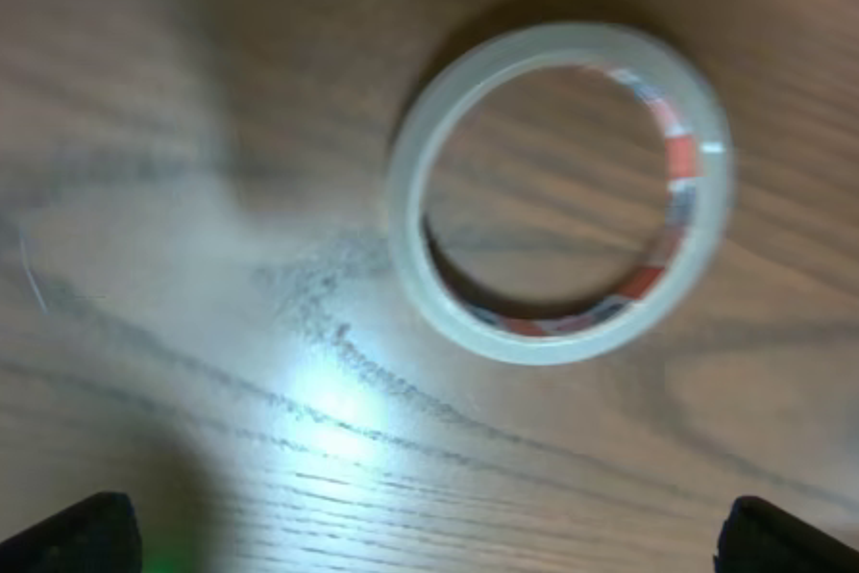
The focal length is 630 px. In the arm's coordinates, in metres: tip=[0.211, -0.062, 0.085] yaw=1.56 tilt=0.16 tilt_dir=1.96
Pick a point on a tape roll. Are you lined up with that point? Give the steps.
Tape roll: at (608, 49)
Going straight down, the gripper lands at: (372, 298)
Offset right in the image ≈ 0.060 m
Offset up in the image ≈ 0.069 m
Image right, in the arm's axes = (cos(yaw), sin(yaw)) = (cos(1.56), sin(1.56)) = (0.011, 1.000)
Image up, in the arm's axes = (-sin(yaw), cos(yaw)) = (-1.000, 0.011)
Move = offset right × image right + offset up × image up = 0.060 × (0.011, 1.000) + 0.069 × (-1.000, 0.011) = (-0.068, 0.061) m
Goal = tip + move = (0.211, -0.062) + (-0.068, 0.061) = (0.143, -0.001) m
Length of the move = √((-0.068)² + 0.061²) = 0.091 m
Lined up (within 0.02 m)? 0.091 ≥ 0.02, so no
